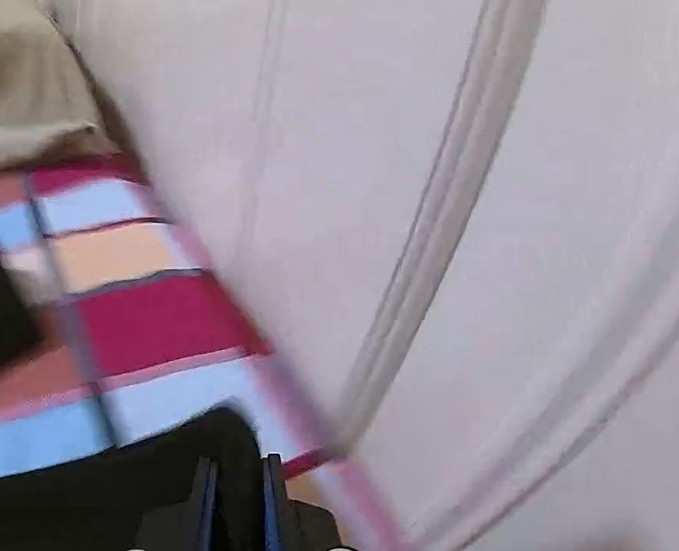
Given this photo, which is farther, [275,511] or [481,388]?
[481,388]

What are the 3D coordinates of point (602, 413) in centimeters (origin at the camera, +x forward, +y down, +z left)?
(9.9, 2.9, -6.5)

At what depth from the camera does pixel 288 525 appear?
0.272ft

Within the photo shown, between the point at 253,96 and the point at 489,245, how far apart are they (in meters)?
0.12

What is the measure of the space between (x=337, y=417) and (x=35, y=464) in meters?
0.11

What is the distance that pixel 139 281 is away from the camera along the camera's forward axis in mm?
225

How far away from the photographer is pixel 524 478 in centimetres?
12.0

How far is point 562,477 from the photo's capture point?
0.363 feet

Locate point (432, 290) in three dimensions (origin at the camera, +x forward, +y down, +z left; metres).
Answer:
(0.134, 0.004, -0.026)

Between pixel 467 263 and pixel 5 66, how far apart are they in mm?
324

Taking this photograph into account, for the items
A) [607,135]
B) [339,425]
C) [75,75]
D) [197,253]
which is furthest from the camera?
[75,75]

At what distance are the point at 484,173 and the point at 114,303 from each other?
0.17 metres

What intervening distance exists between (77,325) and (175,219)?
109mm

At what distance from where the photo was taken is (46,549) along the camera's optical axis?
10.5 cm

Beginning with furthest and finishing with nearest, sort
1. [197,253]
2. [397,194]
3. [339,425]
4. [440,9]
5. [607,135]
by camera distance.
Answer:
[197,253] > [339,425] > [397,194] > [440,9] > [607,135]

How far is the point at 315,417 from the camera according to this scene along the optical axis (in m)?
0.19

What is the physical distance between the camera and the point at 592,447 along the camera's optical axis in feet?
0.34

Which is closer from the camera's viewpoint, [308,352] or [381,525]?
[381,525]

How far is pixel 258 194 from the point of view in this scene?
0.20 metres

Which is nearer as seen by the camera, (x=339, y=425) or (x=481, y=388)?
(x=481, y=388)

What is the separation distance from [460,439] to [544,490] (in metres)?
0.03

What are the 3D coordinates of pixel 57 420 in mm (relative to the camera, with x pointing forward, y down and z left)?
(148, 52, 103)

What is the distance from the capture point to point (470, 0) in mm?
97
